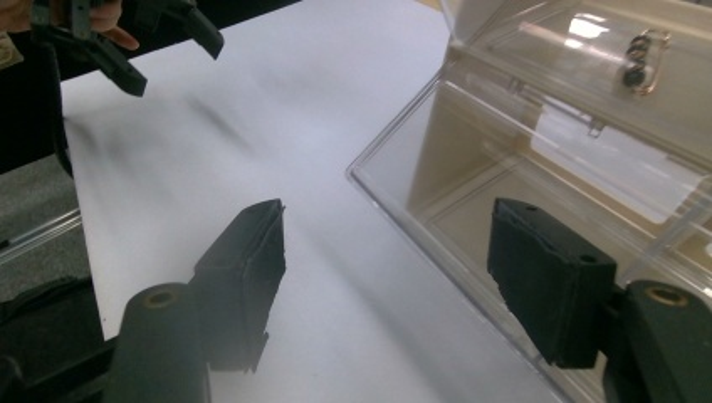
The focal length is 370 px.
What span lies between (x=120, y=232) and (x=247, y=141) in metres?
0.14

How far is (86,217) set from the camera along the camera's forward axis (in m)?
0.31

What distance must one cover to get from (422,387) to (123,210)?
11.07 inches

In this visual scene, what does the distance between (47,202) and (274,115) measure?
1395mm

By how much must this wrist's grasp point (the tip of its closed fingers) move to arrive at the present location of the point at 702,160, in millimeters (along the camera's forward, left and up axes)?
(17, -115, 21)

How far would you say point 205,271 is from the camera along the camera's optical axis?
0.223 feet

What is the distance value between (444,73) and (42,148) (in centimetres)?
159.0

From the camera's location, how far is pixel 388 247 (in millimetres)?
267

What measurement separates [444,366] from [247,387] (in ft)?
0.38

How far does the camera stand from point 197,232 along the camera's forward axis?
0.29 m

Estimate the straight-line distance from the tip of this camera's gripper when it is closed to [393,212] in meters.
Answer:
0.08

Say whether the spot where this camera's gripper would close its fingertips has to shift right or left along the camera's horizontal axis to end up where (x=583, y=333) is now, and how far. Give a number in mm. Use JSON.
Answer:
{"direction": "right", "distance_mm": 36}

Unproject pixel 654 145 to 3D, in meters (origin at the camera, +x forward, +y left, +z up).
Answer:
(0.139, -0.115, 0.021)

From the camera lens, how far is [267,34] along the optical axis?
52.3cm

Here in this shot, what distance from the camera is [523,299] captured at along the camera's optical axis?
8.5cm

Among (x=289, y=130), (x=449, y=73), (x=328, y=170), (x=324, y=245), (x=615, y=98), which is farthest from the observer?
(x=289, y=130)

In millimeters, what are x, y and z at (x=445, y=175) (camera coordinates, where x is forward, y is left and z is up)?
(281, -70, 20)

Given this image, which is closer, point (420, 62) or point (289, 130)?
point (289, 130)

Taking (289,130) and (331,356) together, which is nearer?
(331,356)

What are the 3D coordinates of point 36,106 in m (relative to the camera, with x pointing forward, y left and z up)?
(1.192, 1.050, 0.310)

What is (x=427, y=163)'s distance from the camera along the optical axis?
251 mm

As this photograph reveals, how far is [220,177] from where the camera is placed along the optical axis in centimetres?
33.3

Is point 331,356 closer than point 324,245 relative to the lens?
Yes

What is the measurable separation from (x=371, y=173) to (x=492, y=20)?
0.356 ft

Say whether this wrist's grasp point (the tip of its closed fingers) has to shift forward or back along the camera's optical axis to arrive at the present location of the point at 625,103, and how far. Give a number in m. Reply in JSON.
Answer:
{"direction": "forward", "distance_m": 0.038}

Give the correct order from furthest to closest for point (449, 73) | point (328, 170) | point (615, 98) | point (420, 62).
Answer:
1. point (420, 62)
2. point (328, 170)
3. point (449, 73)
4. point (615, 98)

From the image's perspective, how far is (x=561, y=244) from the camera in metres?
0.07
